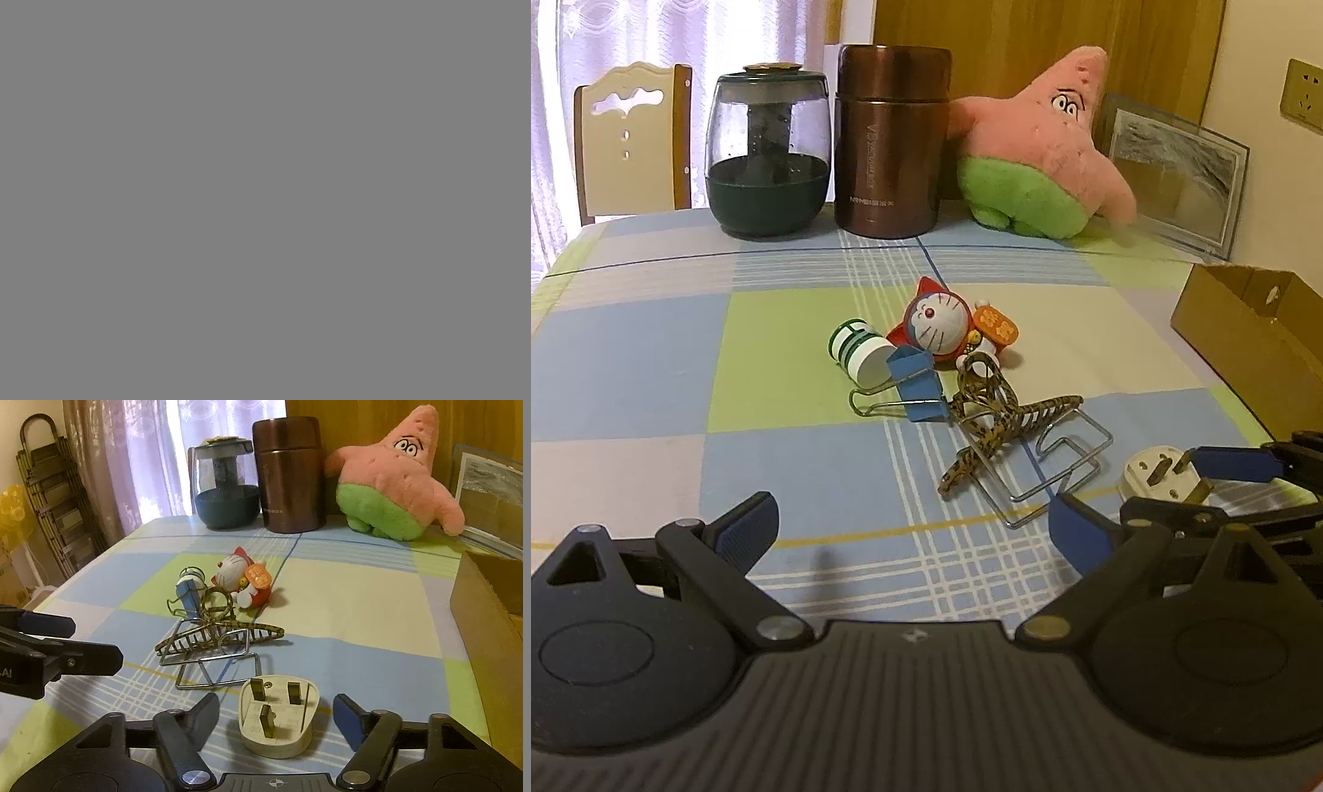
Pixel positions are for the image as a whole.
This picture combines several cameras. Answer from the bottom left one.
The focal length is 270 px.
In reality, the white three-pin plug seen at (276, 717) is 5 cm wide.
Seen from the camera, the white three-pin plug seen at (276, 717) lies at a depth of 15 cm.
